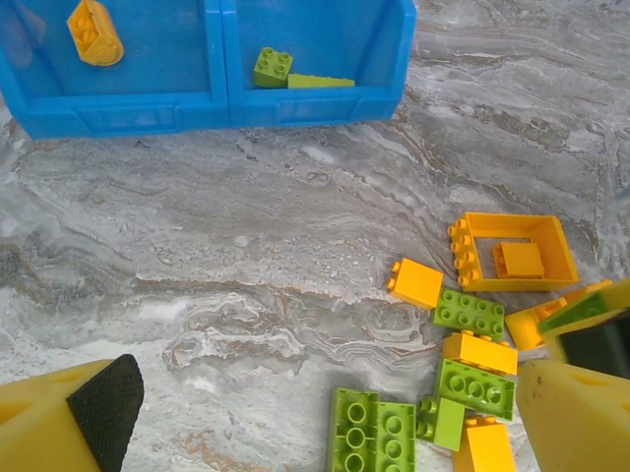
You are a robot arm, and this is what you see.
In the pointing direction, the distance still to close between the jaws and the blue bin seen at (x=197, y=109) is 0.25 meters.
In the left-right direction, the blue bin seen at (x=197, y=109) is displaced from the claw by 0.10 meters to the left.
Looking through the wrist camera, the vertical separation between the gripper's forward line and the blue bin seen at (x=197, y=109) is 0.03 meters up.
